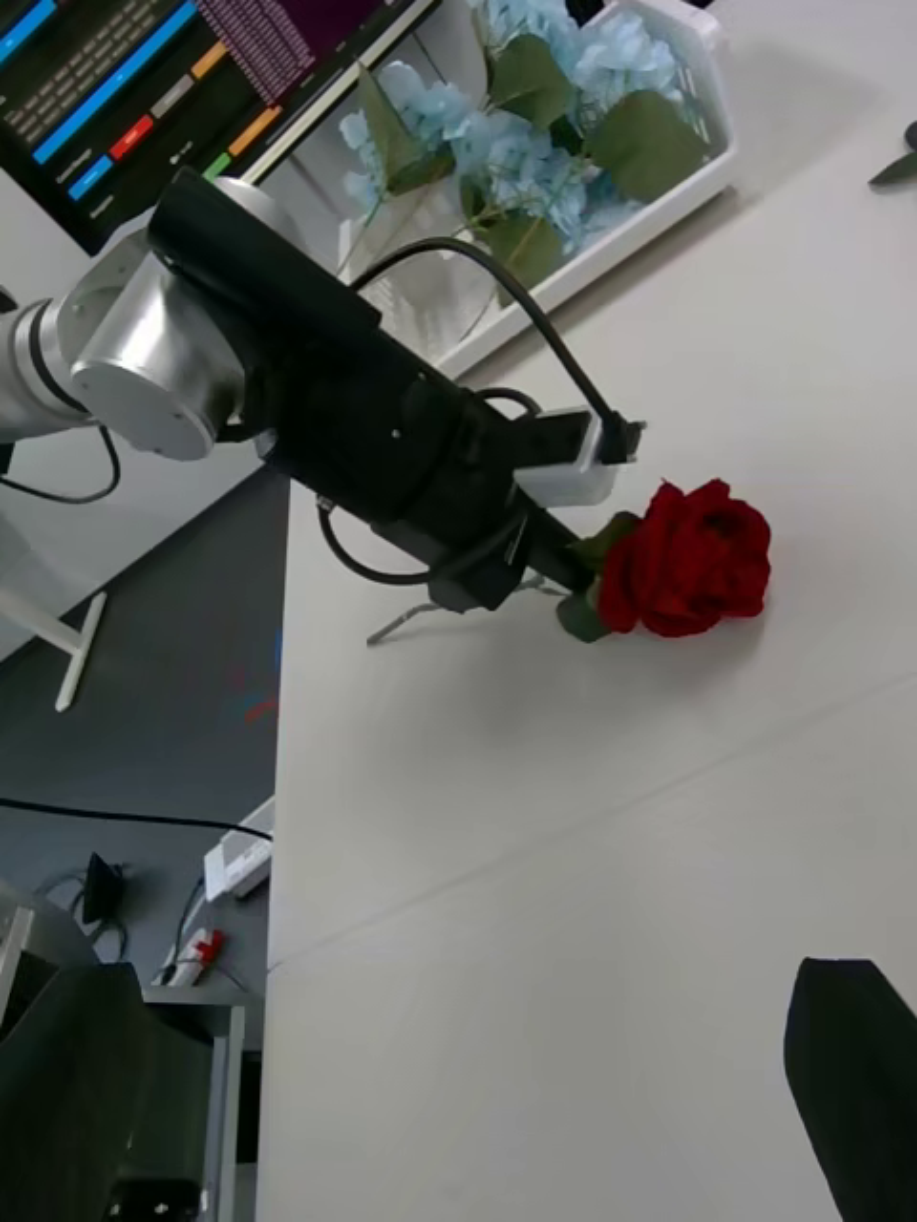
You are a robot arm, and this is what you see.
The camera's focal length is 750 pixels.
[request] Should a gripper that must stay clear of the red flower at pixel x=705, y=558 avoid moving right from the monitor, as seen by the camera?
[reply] yes
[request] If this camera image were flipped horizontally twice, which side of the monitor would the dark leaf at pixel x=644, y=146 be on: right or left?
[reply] right
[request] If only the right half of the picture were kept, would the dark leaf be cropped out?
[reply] no
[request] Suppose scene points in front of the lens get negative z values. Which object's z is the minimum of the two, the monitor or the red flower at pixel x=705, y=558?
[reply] the monitor
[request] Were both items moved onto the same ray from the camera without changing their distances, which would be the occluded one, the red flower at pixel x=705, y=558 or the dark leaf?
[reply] the dark leaf
